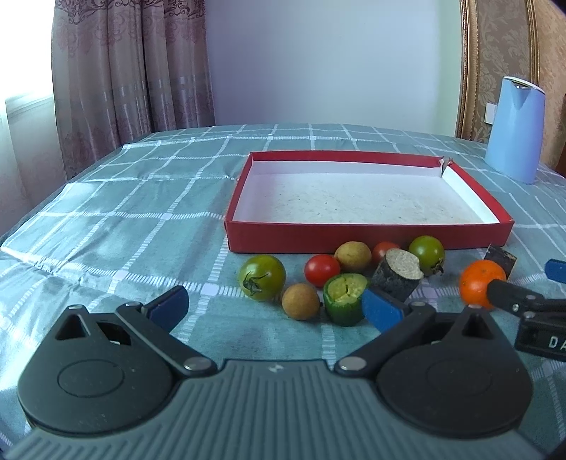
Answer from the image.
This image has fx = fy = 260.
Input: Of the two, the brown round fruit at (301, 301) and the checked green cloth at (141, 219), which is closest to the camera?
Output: The brown round fruit.
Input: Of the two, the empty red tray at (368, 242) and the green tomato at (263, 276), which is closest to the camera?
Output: The green tomato.
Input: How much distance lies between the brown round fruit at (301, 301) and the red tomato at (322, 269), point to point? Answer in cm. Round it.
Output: ~4 cm.
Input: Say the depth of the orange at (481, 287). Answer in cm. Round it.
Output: ~16 cm.
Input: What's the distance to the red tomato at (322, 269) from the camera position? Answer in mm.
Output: ~198 mm.
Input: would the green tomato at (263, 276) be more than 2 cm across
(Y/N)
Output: Y.
